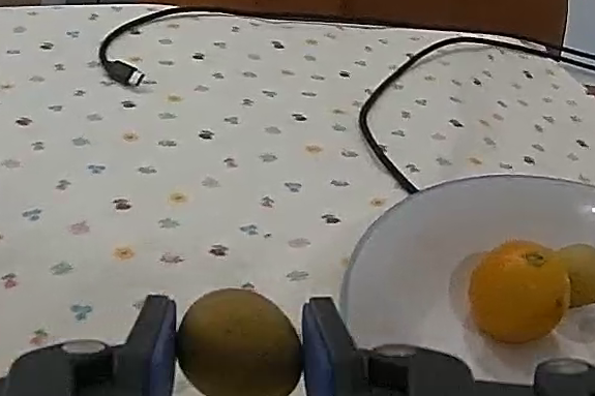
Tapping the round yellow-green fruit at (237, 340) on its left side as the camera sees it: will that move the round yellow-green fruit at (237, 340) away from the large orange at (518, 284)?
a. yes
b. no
b. no
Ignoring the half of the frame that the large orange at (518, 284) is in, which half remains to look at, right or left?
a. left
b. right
a. left
